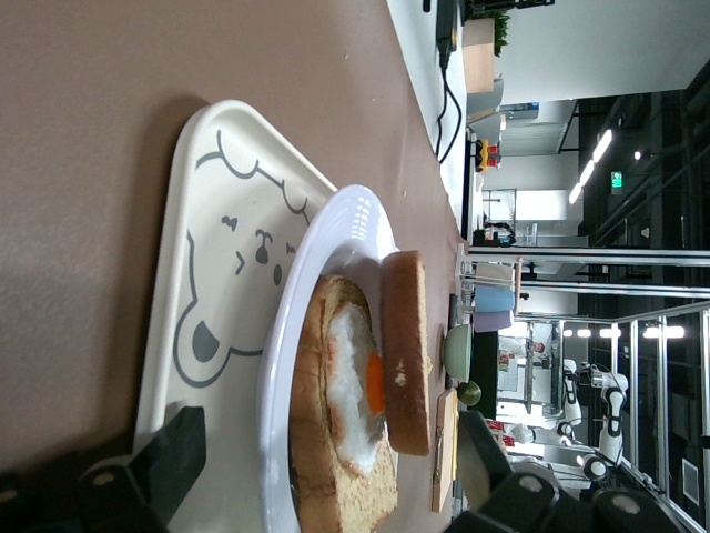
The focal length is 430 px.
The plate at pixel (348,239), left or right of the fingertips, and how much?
Right by 0.005 metres.
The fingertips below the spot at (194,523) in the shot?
No.
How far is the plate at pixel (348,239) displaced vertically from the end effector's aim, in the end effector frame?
Up by 0.073 metres.
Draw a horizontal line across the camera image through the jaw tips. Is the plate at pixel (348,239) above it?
Yes.
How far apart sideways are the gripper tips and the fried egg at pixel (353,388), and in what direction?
Right by 0.008 metres.
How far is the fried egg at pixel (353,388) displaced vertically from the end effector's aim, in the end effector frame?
Up by 0.003 metres.
